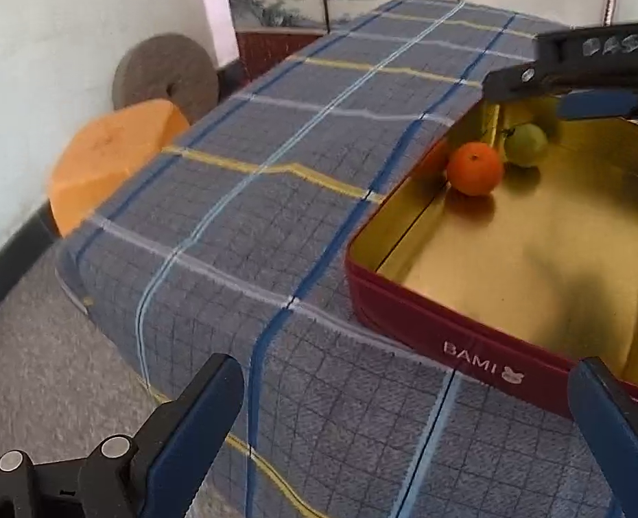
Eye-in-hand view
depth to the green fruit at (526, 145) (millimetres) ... 286
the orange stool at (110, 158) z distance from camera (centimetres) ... 75.6
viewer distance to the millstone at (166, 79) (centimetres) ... 146.4
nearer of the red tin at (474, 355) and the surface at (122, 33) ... red tin at (474, 355)
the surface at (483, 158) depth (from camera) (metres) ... 0.276
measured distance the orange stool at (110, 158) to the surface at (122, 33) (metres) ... 0.901
